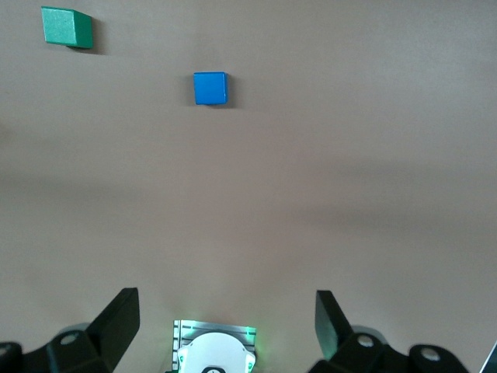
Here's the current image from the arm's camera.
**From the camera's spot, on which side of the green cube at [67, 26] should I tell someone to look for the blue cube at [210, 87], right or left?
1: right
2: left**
1: right

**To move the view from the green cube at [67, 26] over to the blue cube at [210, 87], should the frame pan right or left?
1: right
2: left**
1: right

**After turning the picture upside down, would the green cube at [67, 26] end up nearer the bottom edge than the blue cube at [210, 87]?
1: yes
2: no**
1: yes

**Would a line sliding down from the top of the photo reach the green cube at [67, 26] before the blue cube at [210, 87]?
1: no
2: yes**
2: yes

